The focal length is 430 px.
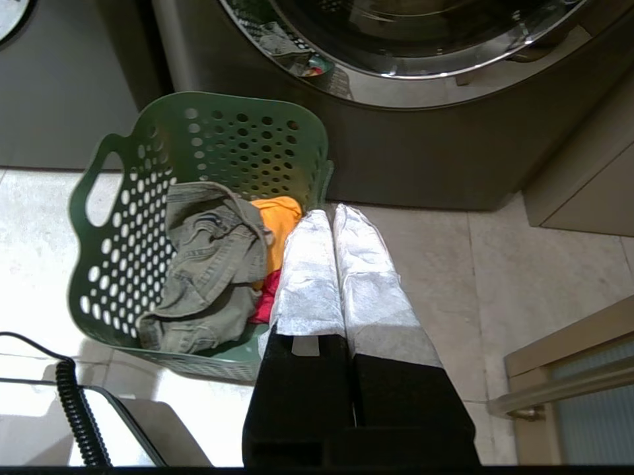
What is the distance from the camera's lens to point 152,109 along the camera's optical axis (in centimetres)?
60.1

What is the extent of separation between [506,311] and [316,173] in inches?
20.03

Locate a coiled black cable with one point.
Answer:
[70,402]

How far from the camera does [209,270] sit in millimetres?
666

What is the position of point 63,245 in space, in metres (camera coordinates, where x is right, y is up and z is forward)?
(-0.503, -0.015, 0.812)

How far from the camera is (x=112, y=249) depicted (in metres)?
0.56

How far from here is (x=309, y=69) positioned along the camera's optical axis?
1.908ft

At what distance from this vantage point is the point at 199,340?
67.7cm

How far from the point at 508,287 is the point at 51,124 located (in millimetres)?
953

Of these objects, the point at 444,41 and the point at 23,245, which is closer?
the point at 444,41

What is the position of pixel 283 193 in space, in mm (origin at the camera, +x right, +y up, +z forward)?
(-61, 81, 777)

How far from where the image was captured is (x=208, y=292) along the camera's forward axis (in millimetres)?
667

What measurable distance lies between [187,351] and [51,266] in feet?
1.17

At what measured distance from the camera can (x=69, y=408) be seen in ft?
1.47

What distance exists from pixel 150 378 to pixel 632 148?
34.14 inches

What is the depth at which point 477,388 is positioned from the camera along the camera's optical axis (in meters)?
0.80
